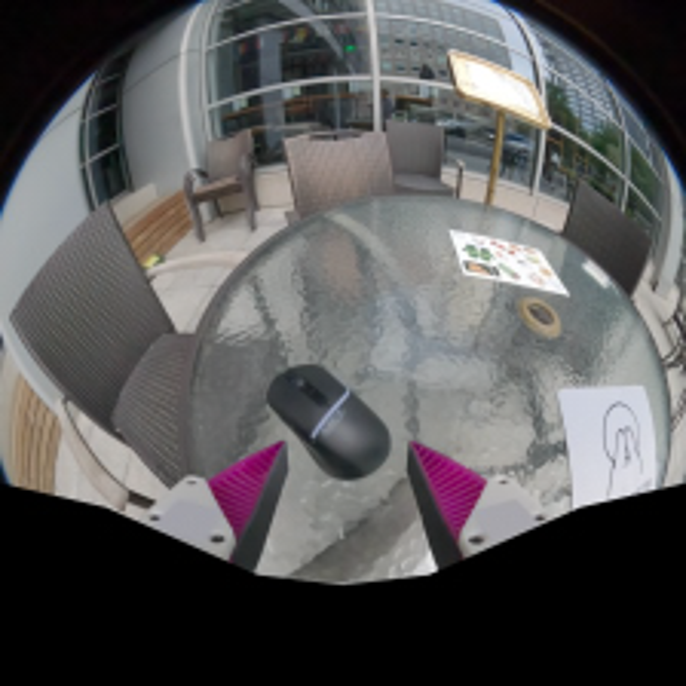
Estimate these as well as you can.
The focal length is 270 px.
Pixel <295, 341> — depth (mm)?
About 293 mm from the camera.
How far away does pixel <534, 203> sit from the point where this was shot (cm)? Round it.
About 210 cm from the camera.
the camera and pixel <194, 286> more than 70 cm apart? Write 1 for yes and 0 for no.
1
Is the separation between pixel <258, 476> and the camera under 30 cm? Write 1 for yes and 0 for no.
1
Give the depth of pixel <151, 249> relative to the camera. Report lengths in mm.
Close to 1931 mm.
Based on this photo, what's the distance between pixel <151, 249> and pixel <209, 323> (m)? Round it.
Looks like 2.46 m.
